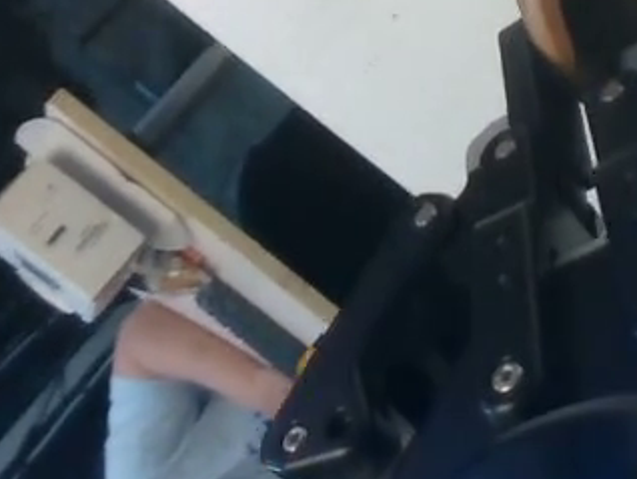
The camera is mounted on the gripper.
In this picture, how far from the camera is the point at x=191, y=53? 1.73 metres
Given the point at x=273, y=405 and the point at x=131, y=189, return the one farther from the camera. The point at x=273, y=405
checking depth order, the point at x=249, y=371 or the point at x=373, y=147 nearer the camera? The point at x=373, y=147
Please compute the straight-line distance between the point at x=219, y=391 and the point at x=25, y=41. 1.15 metres
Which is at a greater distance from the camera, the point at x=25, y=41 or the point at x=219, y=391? The point at x=25, y=41
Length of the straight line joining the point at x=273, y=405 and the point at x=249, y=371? 0.06 metres
